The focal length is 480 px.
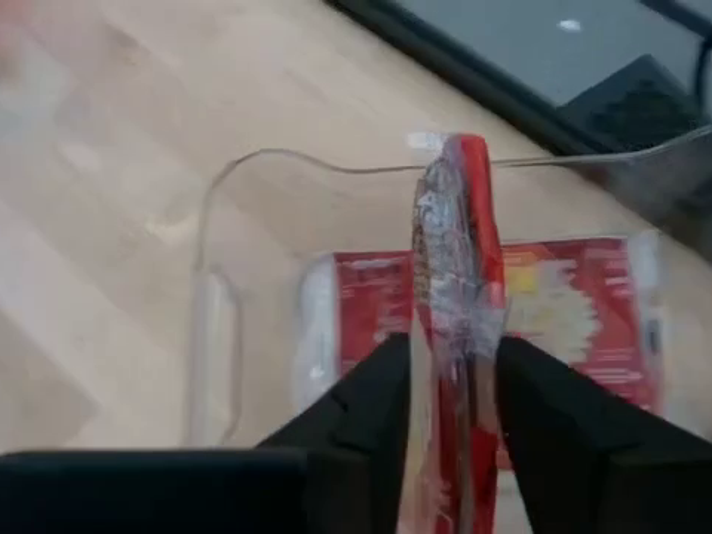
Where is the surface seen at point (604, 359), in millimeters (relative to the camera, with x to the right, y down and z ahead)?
(121, 45, 221)

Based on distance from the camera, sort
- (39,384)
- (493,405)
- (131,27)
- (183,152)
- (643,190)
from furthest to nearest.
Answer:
(131,27) > (183,152) > (39,384) > (643,190) > (493,405)

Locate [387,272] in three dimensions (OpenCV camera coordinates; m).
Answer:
(0.018, 0.003, 0.262)

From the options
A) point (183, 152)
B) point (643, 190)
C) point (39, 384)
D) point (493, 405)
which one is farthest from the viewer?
point (183, 152)

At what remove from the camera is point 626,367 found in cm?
21.9

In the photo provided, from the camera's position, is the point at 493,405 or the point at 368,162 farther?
the point at 368,162

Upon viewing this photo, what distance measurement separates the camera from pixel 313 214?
0.31 metres

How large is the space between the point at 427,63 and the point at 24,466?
339 mm

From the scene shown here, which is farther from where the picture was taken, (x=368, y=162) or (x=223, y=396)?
(x=368, y=162)

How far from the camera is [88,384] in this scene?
0.979ft

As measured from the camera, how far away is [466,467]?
0.10m

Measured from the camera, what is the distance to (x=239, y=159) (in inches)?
13.10

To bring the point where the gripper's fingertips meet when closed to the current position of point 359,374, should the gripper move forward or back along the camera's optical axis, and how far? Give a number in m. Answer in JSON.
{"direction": "back", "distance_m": 0.025}

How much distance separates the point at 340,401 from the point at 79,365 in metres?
0.28

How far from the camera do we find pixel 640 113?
306 millimetres

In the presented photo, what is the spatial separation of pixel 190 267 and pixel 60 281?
8.4cm

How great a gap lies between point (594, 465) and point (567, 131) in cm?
28.2

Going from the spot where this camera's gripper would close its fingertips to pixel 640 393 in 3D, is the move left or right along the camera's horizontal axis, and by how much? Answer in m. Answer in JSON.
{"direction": "right", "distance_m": 0.114}

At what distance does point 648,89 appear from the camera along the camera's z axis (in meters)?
0.31

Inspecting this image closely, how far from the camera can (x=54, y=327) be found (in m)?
0.31

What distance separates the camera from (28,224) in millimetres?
337

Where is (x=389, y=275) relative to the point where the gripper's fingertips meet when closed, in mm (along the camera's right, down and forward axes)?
(-3, -14, 152)

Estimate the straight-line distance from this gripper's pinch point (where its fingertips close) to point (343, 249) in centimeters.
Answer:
20.2

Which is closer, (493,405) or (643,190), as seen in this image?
(493,405)

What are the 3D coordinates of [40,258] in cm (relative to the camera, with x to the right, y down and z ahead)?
(-20.1, -0.5, 32.8)

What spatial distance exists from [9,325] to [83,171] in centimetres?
10.9

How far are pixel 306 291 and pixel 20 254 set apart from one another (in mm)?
190
